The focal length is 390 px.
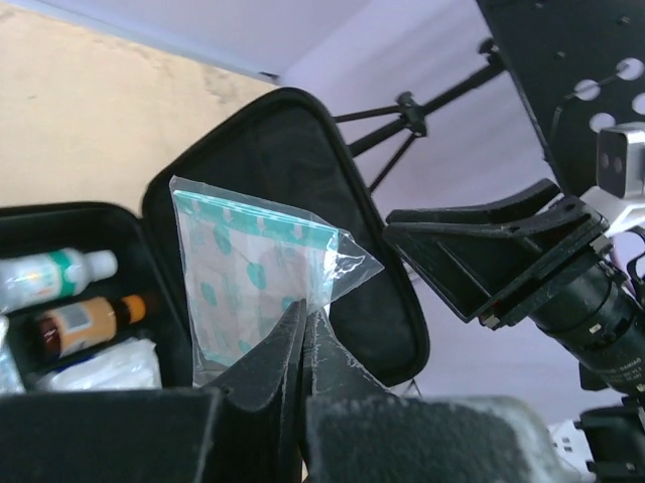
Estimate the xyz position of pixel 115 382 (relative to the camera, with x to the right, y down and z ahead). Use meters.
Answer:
(-0.201, 0.130, 0.365)

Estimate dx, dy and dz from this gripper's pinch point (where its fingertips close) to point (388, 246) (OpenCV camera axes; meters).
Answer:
(0.053, -0.023, 0.145)

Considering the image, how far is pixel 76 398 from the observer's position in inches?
1.30

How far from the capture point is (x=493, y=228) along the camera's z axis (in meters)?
0.246

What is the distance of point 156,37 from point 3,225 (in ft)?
1.513

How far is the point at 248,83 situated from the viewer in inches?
31.79

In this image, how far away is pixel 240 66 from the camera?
80.5 cm

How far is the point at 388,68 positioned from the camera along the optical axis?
31.50 inches

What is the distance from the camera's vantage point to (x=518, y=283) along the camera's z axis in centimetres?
24.0

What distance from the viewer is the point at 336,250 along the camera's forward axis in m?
0.136

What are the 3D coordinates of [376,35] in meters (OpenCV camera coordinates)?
(0.097, -0.430, 0.801)

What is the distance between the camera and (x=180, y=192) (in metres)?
0.144

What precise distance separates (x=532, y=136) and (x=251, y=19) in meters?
0.546

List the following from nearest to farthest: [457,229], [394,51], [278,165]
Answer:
[457,229] → [278,165] → [394,51]

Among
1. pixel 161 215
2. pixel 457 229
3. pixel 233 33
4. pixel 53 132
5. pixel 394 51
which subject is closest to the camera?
pixel 457 229

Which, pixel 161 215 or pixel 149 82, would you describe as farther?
pixel 149 82

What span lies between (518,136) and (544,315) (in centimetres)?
54.4

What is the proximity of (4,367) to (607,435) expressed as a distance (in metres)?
0.628

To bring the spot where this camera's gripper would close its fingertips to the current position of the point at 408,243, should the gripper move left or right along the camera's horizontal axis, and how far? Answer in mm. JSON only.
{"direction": "right", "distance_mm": 62}

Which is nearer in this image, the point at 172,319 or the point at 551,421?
the point at 172,319

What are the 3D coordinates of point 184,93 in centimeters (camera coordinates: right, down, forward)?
(-23.8, -25.1, 64.4)

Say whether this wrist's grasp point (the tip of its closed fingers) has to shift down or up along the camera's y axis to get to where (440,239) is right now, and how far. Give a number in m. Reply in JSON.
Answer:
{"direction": "up", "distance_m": 0.028}

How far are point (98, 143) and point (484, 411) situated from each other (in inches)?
22.15

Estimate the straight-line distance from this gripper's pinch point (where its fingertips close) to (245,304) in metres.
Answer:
0.026

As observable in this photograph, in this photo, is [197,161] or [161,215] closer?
[197,161]

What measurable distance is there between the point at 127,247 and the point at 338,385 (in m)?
0.391

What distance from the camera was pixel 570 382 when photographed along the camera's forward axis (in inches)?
28.80
